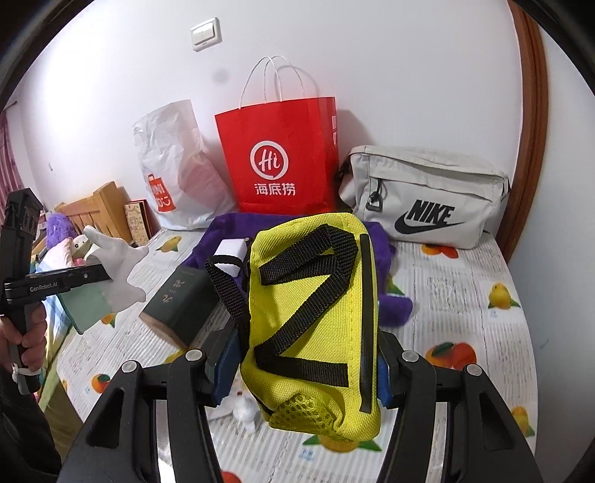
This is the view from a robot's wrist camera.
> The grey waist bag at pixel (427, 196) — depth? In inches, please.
14.4
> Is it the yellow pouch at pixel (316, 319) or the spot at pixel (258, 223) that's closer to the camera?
yellow pouch at pixel (316, 319)
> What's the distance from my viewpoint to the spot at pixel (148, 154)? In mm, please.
400
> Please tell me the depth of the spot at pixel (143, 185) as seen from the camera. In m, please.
0.736
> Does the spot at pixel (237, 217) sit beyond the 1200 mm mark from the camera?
no
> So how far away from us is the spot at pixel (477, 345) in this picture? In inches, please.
9.4
